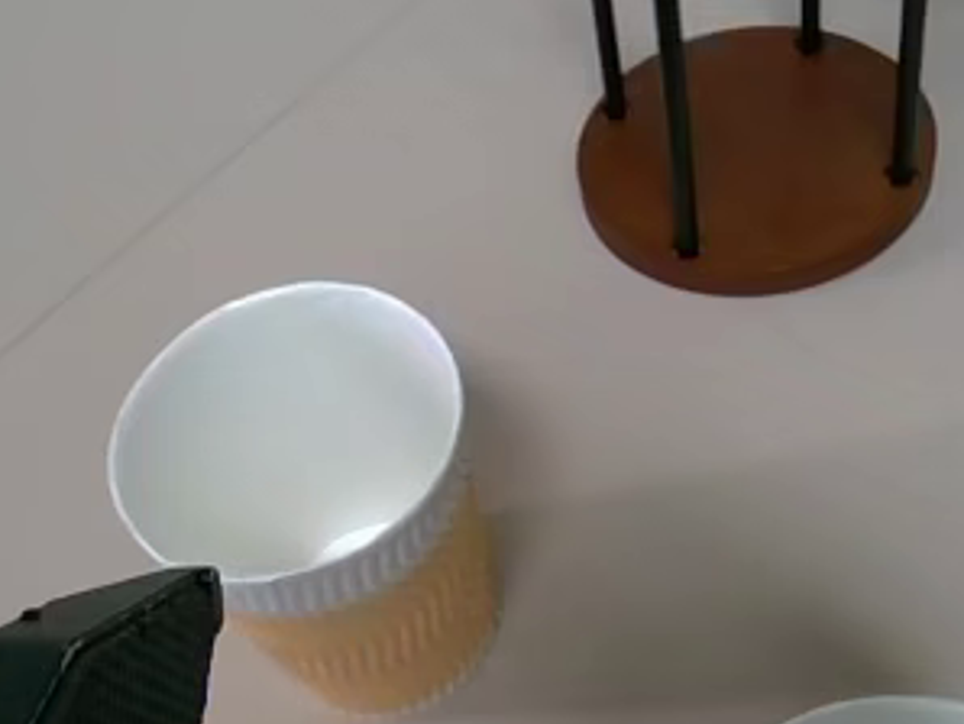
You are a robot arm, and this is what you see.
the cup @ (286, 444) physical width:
7 cm.
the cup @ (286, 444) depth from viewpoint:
29 cm.
